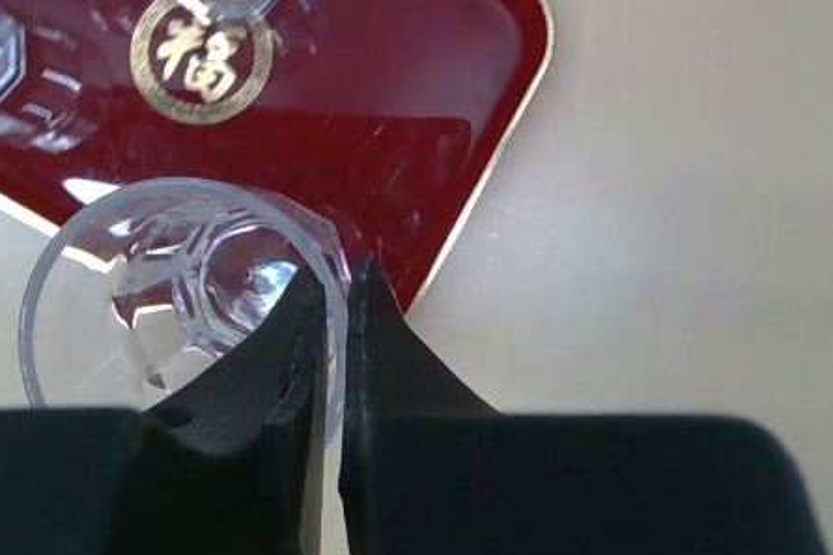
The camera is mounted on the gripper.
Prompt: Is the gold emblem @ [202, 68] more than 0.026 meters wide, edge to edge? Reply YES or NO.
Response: YES

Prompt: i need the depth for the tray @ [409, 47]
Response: I'd say 28.3 centimeters.

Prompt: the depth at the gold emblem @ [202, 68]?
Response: The depth is 28.4 centimeters.

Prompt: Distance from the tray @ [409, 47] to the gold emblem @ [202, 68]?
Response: I'd say 8.0 centimeters.

